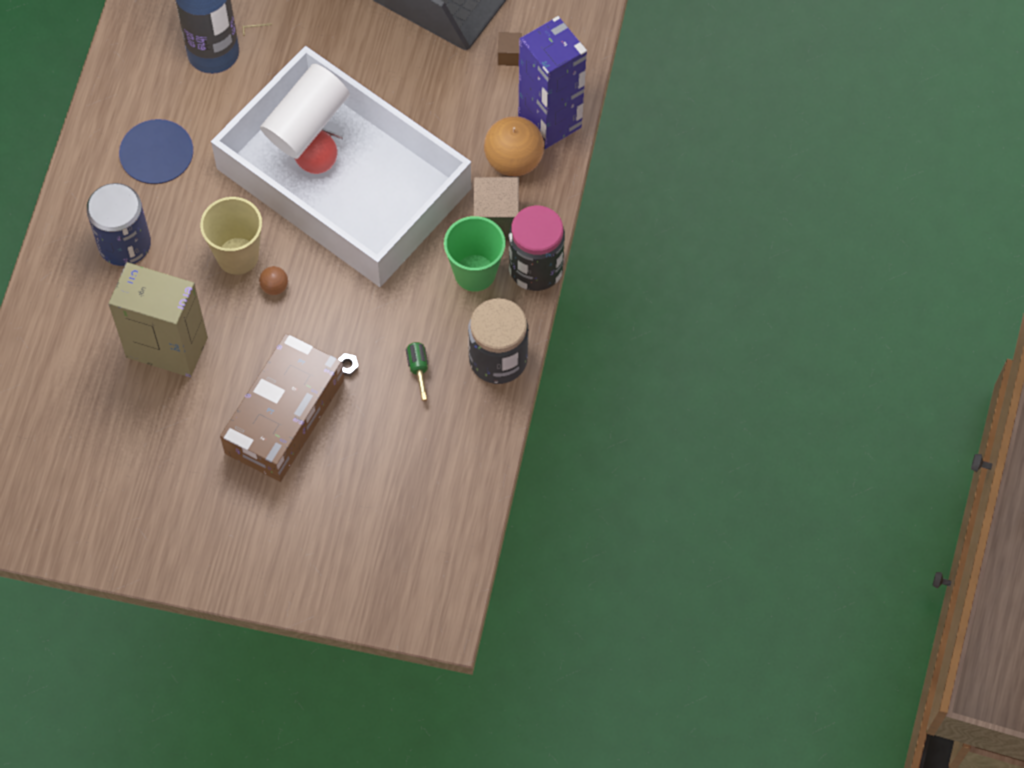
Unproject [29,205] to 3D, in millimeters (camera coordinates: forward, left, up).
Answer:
(4194, 871, 322)

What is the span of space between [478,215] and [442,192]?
0.06 meters

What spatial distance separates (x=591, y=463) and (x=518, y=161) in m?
0.90

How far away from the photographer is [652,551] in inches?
154.52

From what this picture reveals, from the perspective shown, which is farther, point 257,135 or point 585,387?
point 585,387

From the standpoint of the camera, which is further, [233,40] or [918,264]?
[918,264]

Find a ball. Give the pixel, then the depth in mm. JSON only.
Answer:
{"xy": [273, 280], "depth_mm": 3162}

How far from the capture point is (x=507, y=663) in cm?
384.0

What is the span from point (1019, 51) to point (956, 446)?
2.712 feet

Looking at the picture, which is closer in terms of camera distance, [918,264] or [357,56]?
[357,56]

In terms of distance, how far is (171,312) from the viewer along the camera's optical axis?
299.9cm

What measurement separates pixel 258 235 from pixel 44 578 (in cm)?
53.7

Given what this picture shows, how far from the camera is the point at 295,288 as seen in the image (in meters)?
3.20

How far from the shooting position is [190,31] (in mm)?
3254

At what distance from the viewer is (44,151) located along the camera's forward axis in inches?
167.00

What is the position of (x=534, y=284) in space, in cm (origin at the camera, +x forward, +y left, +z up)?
(317.7, -3.1, 13.6)

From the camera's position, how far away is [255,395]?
3064 mm

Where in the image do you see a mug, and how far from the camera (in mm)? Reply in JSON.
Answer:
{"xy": [305, 111], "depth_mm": 3152}

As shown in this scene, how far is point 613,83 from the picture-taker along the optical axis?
4.31 m
